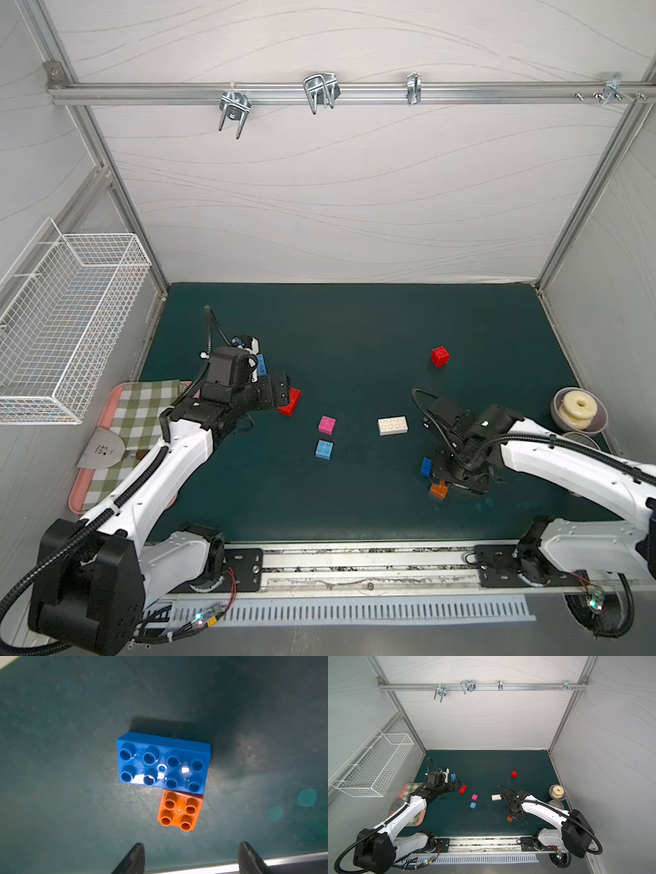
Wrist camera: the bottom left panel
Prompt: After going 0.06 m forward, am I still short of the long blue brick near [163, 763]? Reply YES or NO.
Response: NO

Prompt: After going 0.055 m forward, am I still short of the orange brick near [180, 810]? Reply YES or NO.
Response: NO

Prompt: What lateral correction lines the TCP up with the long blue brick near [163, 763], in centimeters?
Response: Close to 1.7 cm to the left.

